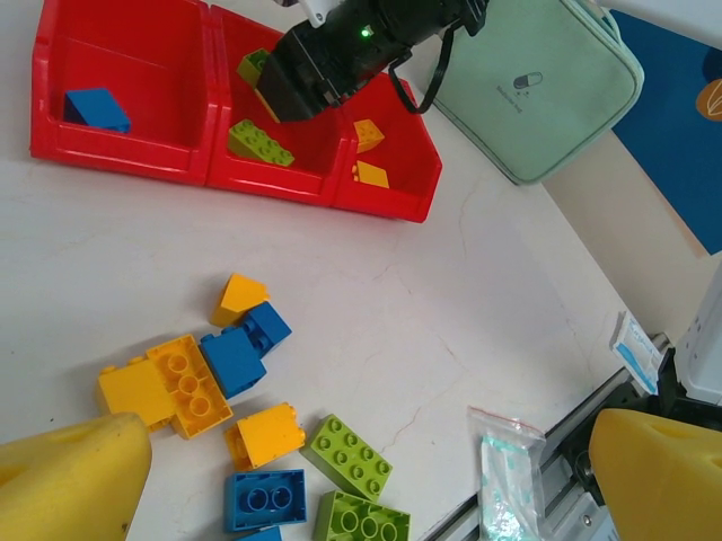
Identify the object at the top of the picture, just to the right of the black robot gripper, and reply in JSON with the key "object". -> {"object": "pale green zippered case with a pill capsule symbol on it"}
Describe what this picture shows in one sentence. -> Blue, yellow and green toy building bricks lie on a white surface and in red open bins, with a black robot gripper reaching into the bins and two yellow gripper fingers at the edges of the view.
Work out how far the red tray at pixel <135, 160> is from the loose bricks at pixel <234, 361>. (in cm) A rough figure will do. -> 18 centimetres
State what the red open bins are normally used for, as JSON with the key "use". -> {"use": "holding and sorting small items"}
